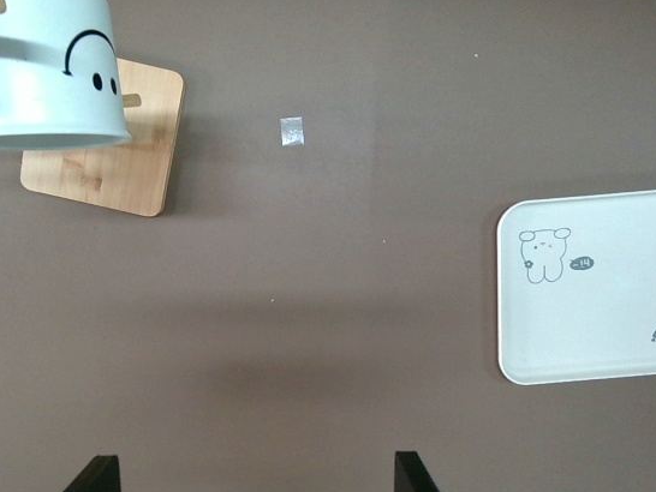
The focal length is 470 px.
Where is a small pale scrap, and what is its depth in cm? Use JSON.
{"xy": [292, 132], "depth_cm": 51.8}
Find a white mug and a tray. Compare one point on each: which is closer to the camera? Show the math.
White mug: pixel (34, 66), depth ≈ 23.5 cm
Tray: pixel (583, 271), depth ≈ 54.2 cm
Compare the depths: 23.5 < 54.2
Answer: white mug
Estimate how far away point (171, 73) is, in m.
0.496
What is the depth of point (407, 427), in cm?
57.4
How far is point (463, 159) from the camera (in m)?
0.522
